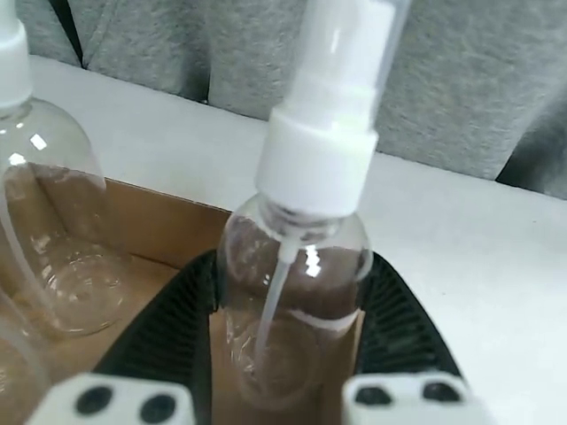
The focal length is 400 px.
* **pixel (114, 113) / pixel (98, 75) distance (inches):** 2.0
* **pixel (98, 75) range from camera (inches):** 11.9
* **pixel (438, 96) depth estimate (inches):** 9.2
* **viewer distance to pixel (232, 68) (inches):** 10.3
